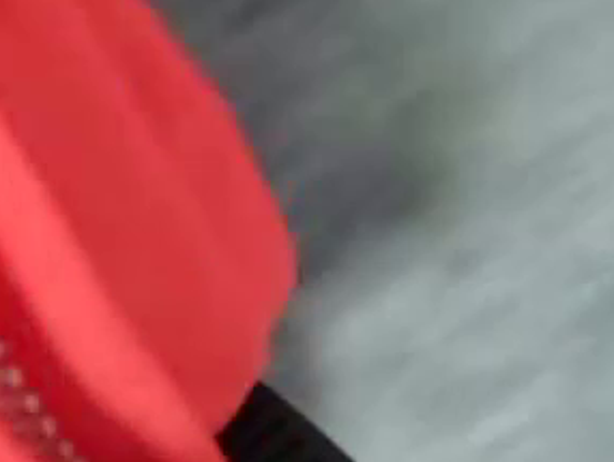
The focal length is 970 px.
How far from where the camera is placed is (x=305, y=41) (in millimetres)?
114

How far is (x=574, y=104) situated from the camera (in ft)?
0.395

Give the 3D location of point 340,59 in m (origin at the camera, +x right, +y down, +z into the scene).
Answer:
(0.004, -0.020, 0.115)

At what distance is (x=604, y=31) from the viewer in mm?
117

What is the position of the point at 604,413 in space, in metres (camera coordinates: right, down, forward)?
(0.040, 0.025, 0.139)

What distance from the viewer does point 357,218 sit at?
0.126 metres

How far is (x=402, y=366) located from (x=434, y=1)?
0.050 meters

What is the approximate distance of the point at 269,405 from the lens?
0.119 meters

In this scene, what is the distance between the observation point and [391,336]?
133 millimetres

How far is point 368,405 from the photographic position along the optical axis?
13.8 centimetres

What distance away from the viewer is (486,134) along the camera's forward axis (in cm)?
12.2

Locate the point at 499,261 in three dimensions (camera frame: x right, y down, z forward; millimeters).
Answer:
(24, 4, 129)

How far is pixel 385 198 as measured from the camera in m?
0.125
